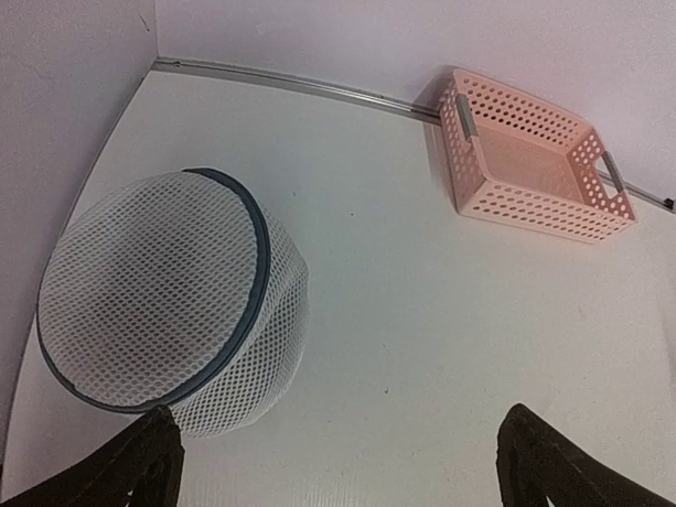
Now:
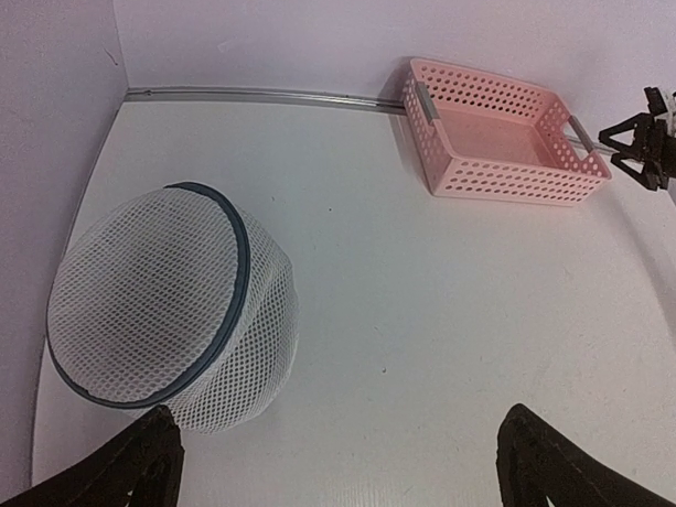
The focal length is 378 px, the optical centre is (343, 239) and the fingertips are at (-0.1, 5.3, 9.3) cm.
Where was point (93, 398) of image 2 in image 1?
[80, 395]
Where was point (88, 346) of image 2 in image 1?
[80, 336]
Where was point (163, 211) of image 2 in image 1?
[179, 196]
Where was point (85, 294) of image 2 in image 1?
[82, 277]
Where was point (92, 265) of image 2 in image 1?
[93, 244]
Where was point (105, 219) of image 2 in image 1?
[113, 197]
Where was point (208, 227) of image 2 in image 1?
[227, 223]
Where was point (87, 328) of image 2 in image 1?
[81, 316]
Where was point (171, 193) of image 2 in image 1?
[190, 178]
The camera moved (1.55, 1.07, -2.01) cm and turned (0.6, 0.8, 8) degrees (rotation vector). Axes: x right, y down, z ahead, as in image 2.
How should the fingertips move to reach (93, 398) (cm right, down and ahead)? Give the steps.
Same point in image 1: (80, 395)
Lens distortion: too large to triangulate
Depth by eye: about 16.9 cm
Right of the camera: about -14.3 cm
Down from the camera: about 9.0 cm
From the fingertips = (right, down, depth) - fingertips = (-14.3, 9.0, 16.9) - (-0.1, 5.3, 9.3) = (-14.2, 3.7, 7.6) cm
Between the fingers? no
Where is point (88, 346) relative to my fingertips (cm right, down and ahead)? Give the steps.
Same point in image 1: (80, 336)
Lens distortion: too large to triangulate
Depth by eye: about 18.7 cm
Right of the camera: about -15.5 cm
Down from the camera: about 6.5 cm
From the fingertips = (right, down, depth) - fingertips = (-15.5, 6.5, 18.7) - (-0.1, 5.3, 9.3) = (-15.4, 1.2, 9.4) cm
Between the fingers? no
